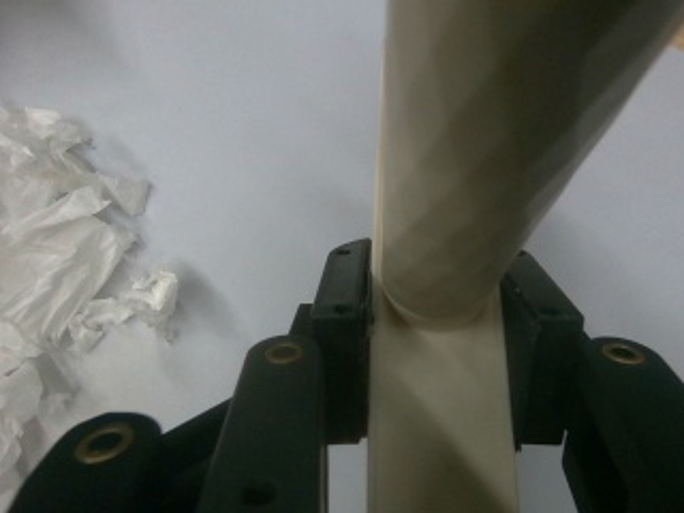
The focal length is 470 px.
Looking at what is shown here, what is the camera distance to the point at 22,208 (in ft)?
0.606

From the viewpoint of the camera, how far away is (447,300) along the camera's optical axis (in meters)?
0.076

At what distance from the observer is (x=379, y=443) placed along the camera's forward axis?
0.078 meters

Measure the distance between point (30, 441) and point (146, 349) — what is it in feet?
0.155

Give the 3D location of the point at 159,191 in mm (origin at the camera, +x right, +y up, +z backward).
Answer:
(-81, 29, -215)

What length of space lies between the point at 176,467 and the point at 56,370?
145 mm

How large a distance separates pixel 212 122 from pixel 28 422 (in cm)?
14.4

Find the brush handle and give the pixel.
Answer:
[452, 214]

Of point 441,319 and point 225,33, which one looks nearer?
point 441,319

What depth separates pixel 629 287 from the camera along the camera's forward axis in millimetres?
179

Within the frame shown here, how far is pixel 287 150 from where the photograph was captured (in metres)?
0.219

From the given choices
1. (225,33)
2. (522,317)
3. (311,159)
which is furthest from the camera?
(225,33)

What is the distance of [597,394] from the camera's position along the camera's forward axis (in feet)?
0.204

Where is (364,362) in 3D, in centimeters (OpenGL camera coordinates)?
(0.4, -1.9, -8.2)

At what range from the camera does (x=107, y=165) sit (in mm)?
223

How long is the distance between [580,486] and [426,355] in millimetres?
31

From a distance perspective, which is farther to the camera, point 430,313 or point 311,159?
point 311,159

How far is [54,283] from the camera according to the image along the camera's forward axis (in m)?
0.179
